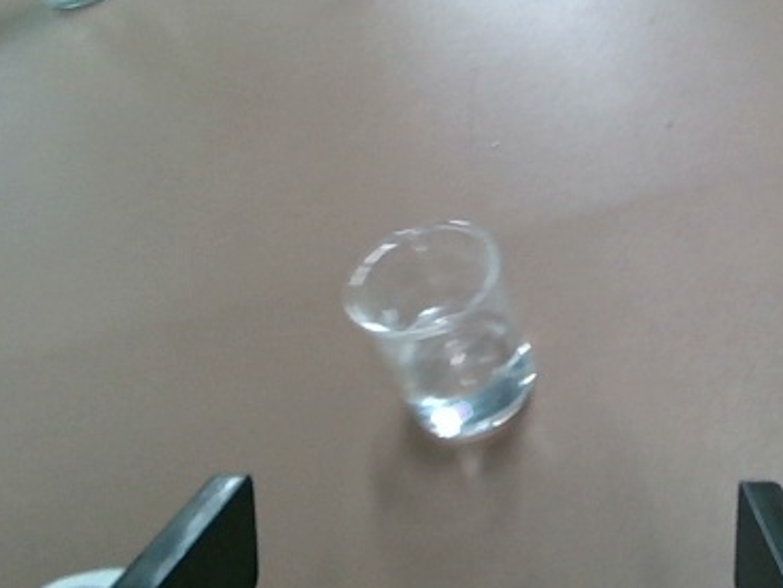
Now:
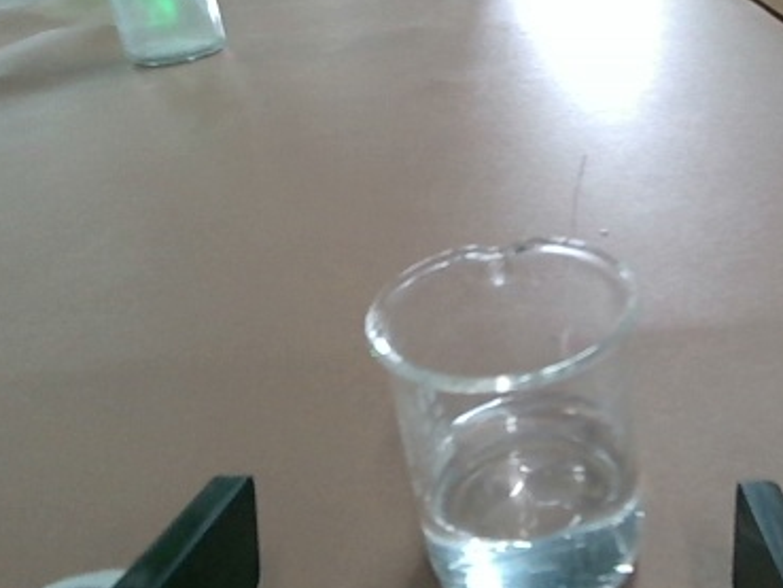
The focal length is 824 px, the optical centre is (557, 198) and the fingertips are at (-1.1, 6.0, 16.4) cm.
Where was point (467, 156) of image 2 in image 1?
[381, 80]
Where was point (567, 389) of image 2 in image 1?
[474, 312]
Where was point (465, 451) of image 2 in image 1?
[421, 347]
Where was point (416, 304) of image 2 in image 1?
[372, 272]
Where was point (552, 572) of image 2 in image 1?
[486, 400]
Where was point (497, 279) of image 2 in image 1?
[421, 246]
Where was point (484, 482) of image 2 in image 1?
[437, 364]
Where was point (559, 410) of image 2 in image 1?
[474, 313]
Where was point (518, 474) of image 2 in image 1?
[455, 351]
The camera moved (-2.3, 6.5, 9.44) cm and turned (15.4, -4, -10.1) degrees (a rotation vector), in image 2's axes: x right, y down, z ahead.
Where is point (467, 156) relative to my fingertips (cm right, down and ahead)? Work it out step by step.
Match in image 1: (381, 80)
Lens distortion: small
Without the rotation = (381, 80) rotated by (-15.4, 4, 10.1) degrees = (445, 278)
Shift in y = 278 - 156 = 122 px
Pixels from centre = 278 - 198 = 80 px
Depth = (focal length * move down - pixels from centre * move ahead) / shift = (824 * 6.5 - 80 * 9.44) / 122 = (5356 - 755.2) / 122 = 4600.8 / 122 = 37.7 cm
Right of the camera = (x - centre x) * depth / focal length = (467 - 557) * 37.7 / 824 = -4.1 cm
Down from the camera = (y - centre y) * depth / focal length = (156 - 198) * 37.7 / 824 = -1.9 cm
Offset = (right, down, depth) - fingertips = (-4.1, -1.9, 37.7) - (-1.1, 6.0, 16.4) = (-3.0, -7.9, 21.3) cm
Is that point where the fingertips would close? no
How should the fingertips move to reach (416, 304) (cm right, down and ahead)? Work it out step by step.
Match in image 1: (372, 272)
Lens distortion: small
Without the rotation = (372, 272) rotated by (-15.4, 4, 10.1) degrees = (392, 472)
Shift in y = 472 - 304 = 168 px
Pixels from centre = 472 - 198 = 274 px
Depth = (focal length * move down - pixels from centre * move ahead) / shift = (824 * 6.5 - 274 * 9.44) / 168 = (5356 - 2586.56) / 168 = 2769.44 / 168 = 16.5 cm
Right of the camera = (x - centre x) * depth / focal length = (416 - 557) * 16.5 / 824 = -2.8 cm
Down from the camera = (y - centre y) * depth / focal length = (304 - 198) * 16.5 / 824 = 2.1 cm
Offset = (right, down, depth) - fingertips = (-2.8, 2.1, 16.5) - (-1.1, 6.0, 16.4) = (-1.7, -3.9, 0.1) cm
Is that point where the fingertips would close? no
